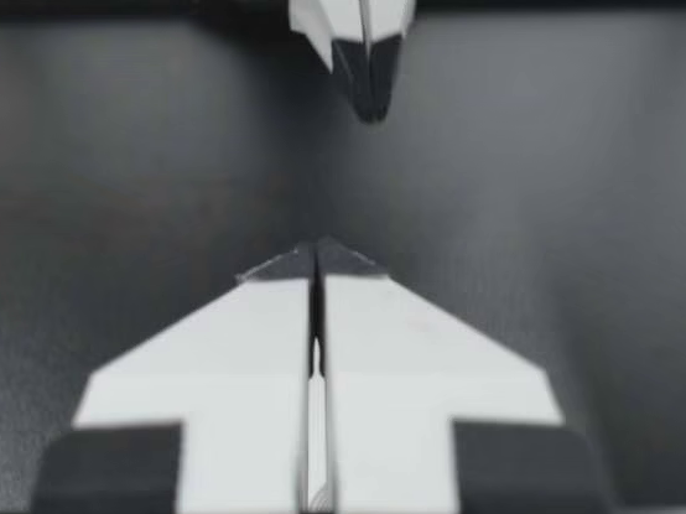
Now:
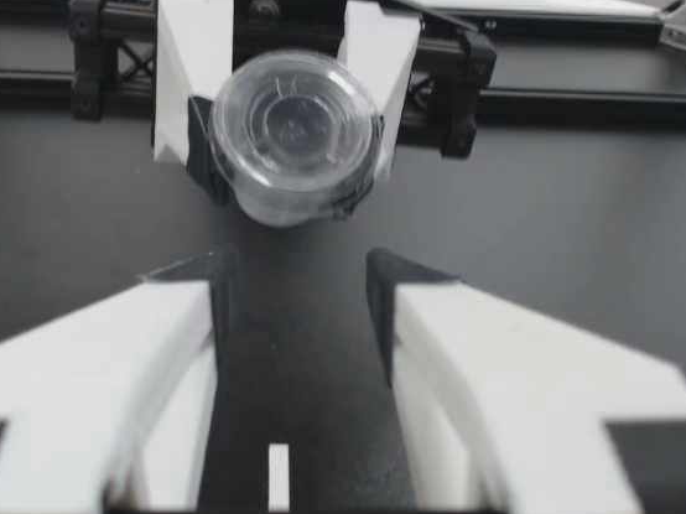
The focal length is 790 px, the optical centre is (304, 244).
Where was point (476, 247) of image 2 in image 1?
[495, 112]
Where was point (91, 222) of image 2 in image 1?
[133, 107]
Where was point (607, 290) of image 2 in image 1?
[621, 145]
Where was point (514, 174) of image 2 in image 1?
[534, 43]
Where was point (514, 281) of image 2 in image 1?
[531, 141]
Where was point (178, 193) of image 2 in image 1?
[212, 77]
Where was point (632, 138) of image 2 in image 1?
[654, 2]
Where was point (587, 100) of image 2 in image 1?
out of view
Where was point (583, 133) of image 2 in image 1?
[605, 0]
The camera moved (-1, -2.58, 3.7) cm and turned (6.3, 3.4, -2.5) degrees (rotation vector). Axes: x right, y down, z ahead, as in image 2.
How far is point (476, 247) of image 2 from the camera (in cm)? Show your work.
Match in image 1: (495, 112)
Lens distortion: small
Without the rotation = (495, 112) rotated by (-6.3, -3.4, 2.5) degrees = (448, 208)
Shift in y = 208 - 247 = -39 px
Pixels from centre = 208 - 244 = -36 px
Depth = (focal length * move down - pixels from centre * move ahead) / shift = (790 * (-2.58) - (-36) * 3.7) / (-39) = (-2038.2 - (-133.2)) / (-39) = -1905 / (-39) = 48.8 cm
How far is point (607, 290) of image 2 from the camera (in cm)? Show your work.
Match in image 1: (621, 145)
Lens distortion: small
Without the rotation = (621, 145) rotated by (-6.3, -3.4, 2.5) degrees = (568, 246)
Shift in y = 246 - 290 = -44 px
Pixels from centre = 246 - 244 = 2 px
Depth = (focal length * move down - pixels from centre * move ahead) / shift = (790 * (-2.58) - 2 * 3.7) / (-44) = (-2038.2 - 7.4) / (-44) = -2045.6 / (-44) = 46.5 cm
